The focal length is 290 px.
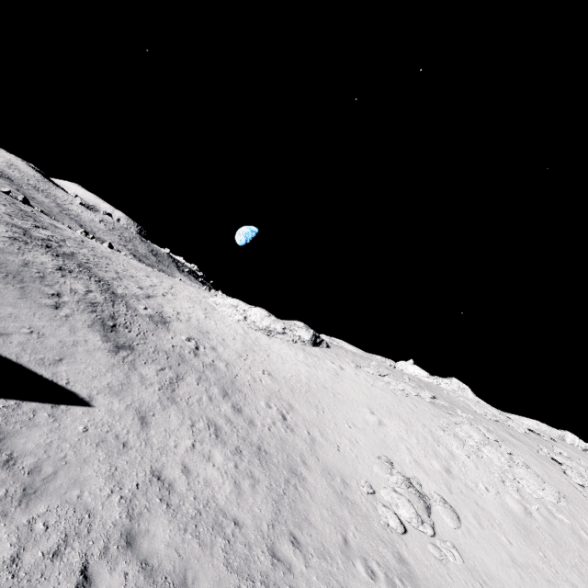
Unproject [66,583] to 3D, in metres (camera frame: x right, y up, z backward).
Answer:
(-4.15, -5.30, -5.37)

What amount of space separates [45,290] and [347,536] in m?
18.0

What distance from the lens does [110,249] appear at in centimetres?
4984

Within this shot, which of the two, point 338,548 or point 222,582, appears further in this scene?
point 338,548

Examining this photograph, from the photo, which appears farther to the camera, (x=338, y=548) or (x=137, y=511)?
(x=338, y=548)

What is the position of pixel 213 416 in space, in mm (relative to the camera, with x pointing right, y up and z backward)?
(-3685, -5622, -13477)

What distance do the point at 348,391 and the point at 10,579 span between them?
22.0m

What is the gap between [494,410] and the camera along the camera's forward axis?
114ft

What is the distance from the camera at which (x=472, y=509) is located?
15734mm

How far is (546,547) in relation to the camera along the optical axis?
1512cm

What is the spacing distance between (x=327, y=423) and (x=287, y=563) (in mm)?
10290

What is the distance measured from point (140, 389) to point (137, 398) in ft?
2.34

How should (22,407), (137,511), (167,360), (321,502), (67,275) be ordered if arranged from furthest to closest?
(67,275) → (167,360) → (321,502) → (22,407) → (137,511)

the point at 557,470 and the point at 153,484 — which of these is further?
the point at 557,470

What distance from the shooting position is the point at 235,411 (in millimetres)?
14859

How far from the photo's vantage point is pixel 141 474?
8.56 meters

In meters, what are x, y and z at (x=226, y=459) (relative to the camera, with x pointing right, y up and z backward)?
(-2.57, -6.31, -11.20)

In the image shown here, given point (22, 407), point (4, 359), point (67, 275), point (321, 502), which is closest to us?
point (22, 407)

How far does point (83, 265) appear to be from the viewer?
23.5 meters

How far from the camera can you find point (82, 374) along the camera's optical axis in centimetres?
1111

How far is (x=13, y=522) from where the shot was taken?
576 centimetres

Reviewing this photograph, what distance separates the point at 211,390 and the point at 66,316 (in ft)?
25.8

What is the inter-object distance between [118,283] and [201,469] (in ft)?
64.8
